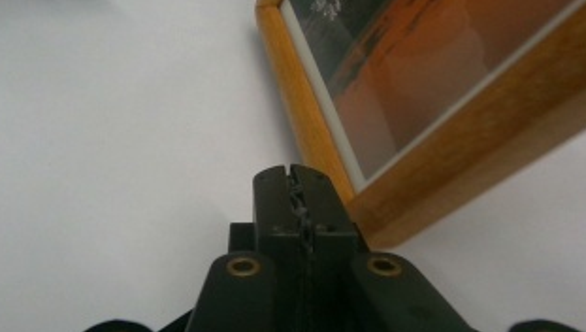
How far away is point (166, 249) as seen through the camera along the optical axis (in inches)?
5.30

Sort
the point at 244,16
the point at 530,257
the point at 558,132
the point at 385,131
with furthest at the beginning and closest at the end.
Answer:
the point at 244,16, the point at 530,257, the point at 385,131, the point at 558,132

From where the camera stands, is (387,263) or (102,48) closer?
(387,263)

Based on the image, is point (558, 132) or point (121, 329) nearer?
point (121, 329)

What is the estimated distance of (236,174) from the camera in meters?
0.153

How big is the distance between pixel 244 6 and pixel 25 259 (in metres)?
0.150

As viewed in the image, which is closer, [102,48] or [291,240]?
[291,240]

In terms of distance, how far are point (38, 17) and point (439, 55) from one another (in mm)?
187

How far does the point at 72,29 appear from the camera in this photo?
0.617 feet

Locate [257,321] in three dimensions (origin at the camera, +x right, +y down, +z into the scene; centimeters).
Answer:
(-0.5, 2.2, 5.6)

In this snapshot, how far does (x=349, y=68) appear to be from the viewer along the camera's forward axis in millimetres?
138

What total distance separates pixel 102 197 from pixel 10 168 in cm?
4.0

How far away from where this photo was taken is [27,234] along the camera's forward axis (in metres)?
0.133

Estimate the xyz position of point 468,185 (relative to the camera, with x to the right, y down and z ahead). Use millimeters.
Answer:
(41, 5, 101)

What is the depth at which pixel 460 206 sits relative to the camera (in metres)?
0.108

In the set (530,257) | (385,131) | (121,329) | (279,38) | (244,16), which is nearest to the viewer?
(121,329)

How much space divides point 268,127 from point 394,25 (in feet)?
0.209

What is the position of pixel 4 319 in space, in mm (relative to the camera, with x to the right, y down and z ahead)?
(-90, 48, 117)

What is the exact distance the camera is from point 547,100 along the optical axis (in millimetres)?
83

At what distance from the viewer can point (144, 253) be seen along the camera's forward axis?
0.133m

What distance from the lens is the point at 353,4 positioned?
13.8 cm

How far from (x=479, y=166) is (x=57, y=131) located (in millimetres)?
151

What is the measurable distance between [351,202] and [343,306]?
0.038m
